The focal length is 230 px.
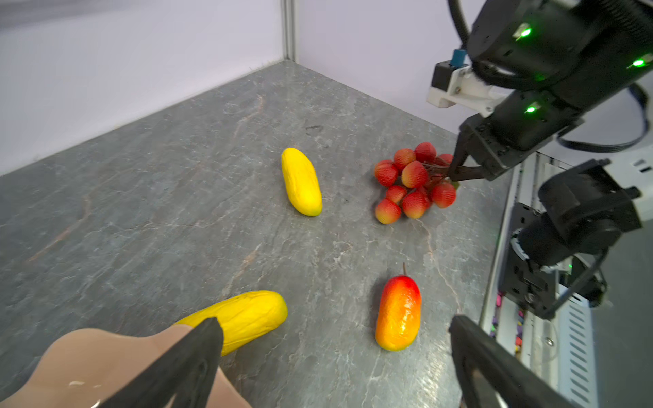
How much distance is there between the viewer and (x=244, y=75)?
65.1 cm

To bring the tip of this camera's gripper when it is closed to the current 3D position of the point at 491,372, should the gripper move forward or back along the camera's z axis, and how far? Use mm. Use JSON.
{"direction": "back", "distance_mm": 25}

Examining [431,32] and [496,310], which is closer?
[496,310]

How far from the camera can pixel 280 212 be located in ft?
1.24

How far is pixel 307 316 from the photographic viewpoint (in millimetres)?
286

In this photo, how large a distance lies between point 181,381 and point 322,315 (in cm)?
23.2

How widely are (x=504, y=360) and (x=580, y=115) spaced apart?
23.4cm

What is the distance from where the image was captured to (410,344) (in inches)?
9.99

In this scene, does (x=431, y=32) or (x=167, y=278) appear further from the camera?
(x=431, y=32)

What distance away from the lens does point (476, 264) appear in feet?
1.16

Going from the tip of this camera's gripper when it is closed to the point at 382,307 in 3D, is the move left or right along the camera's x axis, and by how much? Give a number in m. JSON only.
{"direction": "right", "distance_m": 0.063}

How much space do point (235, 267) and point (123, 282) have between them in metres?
0.14

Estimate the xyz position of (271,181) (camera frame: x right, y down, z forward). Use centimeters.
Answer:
(-10.6, -3.3, 41.7)

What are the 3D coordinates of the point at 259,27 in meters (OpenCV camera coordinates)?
(-0.206, -0.472, 0.667)

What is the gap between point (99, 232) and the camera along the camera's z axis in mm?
326

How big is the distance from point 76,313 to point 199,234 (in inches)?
5.71

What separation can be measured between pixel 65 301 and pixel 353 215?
0.38 metres

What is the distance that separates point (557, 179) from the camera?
29.6 centimetres

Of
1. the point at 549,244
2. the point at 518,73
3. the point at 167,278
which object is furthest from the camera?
the point at 549,244

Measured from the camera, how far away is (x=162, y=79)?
1.694 feet

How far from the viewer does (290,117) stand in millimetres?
547

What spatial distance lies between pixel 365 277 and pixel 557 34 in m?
0.29

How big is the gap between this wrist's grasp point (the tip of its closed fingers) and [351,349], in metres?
0.21

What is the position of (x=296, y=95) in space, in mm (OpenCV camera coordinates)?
(-90, -262, 612)

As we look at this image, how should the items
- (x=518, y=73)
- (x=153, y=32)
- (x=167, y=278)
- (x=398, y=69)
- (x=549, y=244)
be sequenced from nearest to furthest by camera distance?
(x=518, y=73) → (x=167, y=278) → (x=549, y=244) → (x=153, y=32) → (x=398, y=69)

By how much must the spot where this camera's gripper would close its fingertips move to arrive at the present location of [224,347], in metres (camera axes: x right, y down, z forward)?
(-0.106, 0.087, 0.137)

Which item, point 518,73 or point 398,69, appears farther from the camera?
point 398,69
